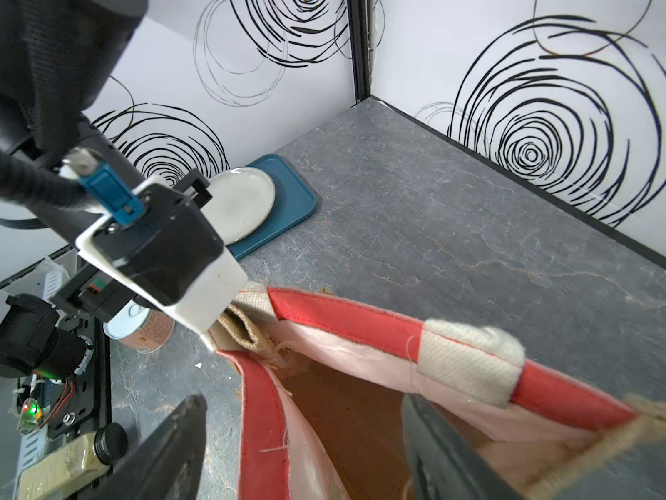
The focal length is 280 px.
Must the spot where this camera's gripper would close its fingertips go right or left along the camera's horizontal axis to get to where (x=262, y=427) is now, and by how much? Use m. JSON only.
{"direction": "left", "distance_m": 0.027}

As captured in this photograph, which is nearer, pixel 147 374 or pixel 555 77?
pixel 147 374

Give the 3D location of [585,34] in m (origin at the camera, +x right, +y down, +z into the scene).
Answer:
(0.308, -0.247, 0.377)

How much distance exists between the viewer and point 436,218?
0.475 meters

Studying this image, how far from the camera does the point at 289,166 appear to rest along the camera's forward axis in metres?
0.596

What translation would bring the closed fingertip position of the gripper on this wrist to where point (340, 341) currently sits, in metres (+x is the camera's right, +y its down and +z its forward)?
(0.013, 0.001, 0.077)

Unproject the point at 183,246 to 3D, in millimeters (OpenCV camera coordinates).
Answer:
(-52, -1, 91)

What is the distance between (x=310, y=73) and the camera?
66.7cm

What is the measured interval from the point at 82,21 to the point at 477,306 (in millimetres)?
429

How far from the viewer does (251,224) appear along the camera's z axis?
51.2 cm

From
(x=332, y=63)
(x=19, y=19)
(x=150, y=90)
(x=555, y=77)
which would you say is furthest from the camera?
(x=332, y=63)

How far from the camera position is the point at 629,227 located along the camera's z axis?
43.1cm

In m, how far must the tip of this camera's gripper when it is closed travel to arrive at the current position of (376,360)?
0.081

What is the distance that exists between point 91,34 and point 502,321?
436 mm

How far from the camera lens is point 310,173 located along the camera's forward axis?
58.9 cm

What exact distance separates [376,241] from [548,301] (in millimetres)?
227

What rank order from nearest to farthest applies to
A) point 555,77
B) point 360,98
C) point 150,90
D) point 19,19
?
point 19,19 < point 555,77 < point 150,90 < point 360,98

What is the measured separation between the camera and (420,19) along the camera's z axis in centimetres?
55.5

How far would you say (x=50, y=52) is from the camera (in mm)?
94

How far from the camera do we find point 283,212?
20.95 inches

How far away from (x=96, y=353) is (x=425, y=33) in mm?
796

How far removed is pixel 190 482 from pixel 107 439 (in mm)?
364

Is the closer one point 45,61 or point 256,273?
point 45,61

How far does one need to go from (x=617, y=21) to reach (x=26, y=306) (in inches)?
31.45

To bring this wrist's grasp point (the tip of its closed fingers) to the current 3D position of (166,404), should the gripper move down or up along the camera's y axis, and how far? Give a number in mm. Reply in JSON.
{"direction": "down", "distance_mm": 150}

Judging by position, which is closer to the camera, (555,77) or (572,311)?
(572,311)

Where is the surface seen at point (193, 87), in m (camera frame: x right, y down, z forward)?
(-0.291, -0.315, 0.550)
